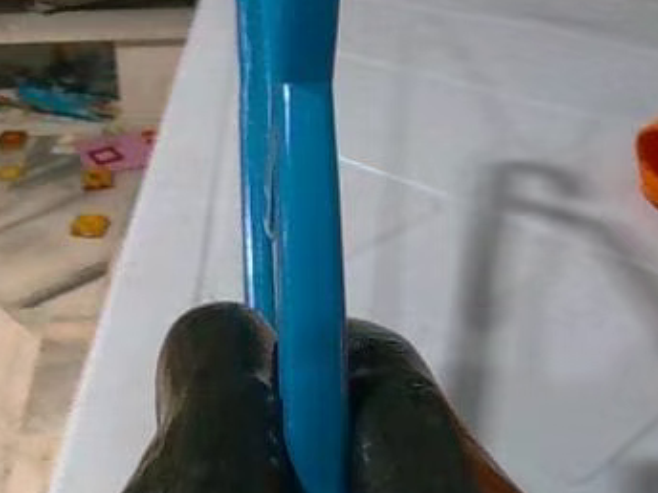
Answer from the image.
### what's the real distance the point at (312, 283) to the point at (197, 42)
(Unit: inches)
16.4 in

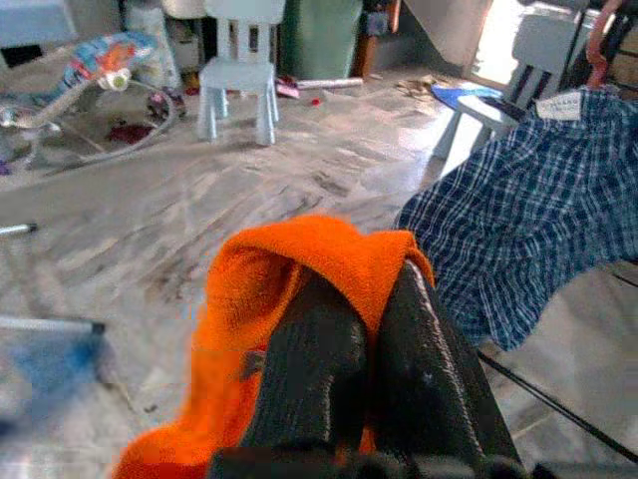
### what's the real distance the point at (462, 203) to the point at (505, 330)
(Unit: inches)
8.7 in

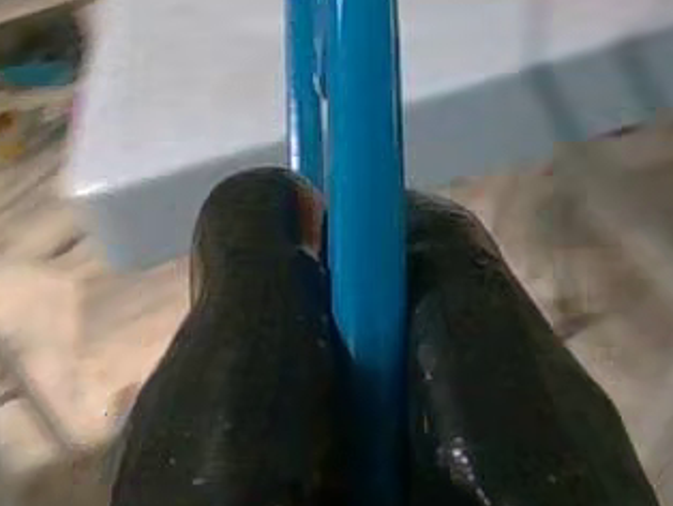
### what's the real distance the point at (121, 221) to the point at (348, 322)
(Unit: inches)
11.0 in

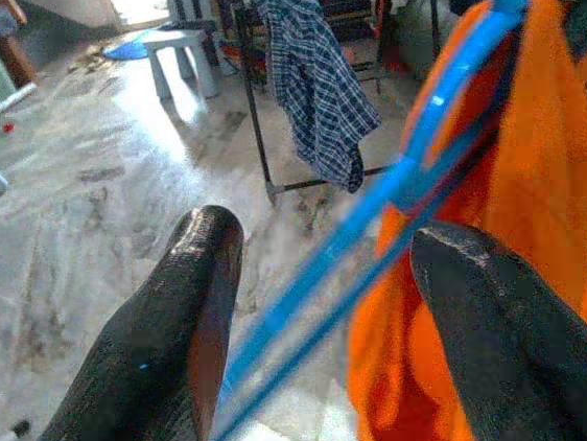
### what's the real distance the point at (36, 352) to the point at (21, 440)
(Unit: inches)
8.1 in

